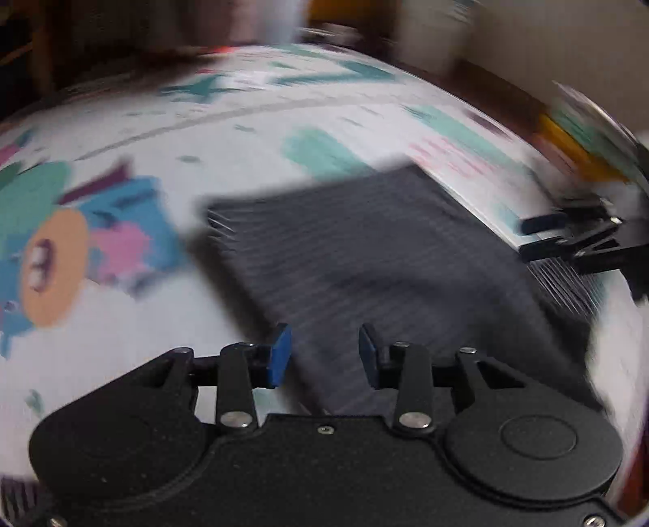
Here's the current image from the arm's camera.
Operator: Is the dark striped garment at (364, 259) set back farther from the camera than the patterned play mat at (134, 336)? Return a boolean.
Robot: true
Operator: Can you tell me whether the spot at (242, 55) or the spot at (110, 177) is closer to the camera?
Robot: spot at (110, 177)
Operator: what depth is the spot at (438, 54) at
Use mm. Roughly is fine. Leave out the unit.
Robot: 1065
